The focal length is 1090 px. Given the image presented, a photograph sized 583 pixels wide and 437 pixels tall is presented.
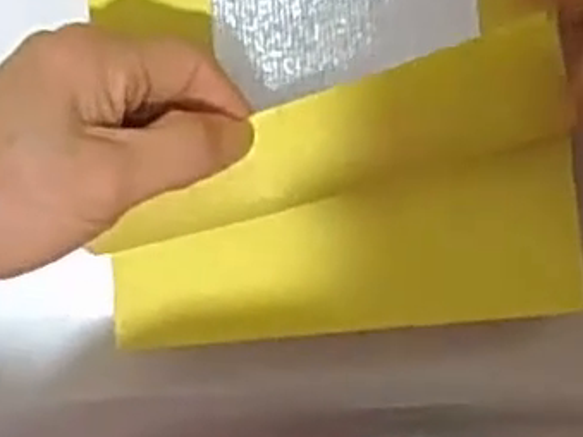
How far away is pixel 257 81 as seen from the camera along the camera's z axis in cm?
37.0

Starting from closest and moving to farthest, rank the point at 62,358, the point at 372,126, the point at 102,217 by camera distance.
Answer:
1. the point at 102,217
2. the point at 372,126
3. the point at 62,358

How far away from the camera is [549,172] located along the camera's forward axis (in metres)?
0.348

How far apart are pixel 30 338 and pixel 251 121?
0.147m

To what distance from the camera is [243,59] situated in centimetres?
36.9

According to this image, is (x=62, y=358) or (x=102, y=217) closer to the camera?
(x=102, y=217)

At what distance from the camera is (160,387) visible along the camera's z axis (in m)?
0.425

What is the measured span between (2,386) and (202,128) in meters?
0.175

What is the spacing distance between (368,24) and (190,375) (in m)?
0.151

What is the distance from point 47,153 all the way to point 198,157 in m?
0.043

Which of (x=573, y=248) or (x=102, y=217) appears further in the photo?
(x=573, y=248)

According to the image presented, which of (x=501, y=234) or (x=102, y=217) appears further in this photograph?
(x=501, y=234)

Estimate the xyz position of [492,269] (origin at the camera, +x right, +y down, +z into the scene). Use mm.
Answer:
(65, 16, 355)

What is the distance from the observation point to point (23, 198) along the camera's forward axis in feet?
0.950

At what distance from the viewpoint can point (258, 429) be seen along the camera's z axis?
438 millimetres

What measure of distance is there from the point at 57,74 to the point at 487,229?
0.145 meters

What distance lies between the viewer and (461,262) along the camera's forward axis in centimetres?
35.5

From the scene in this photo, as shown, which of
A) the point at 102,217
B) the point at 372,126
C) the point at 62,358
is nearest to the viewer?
the point at 102,217

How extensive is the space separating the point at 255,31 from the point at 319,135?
5.3 cm

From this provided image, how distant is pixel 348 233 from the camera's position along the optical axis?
35.7 cm

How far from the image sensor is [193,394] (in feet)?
1.397

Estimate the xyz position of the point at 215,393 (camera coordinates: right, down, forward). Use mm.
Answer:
(-29, 66, 425)

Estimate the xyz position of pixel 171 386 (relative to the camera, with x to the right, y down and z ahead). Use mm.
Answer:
(-46, 64, 425)
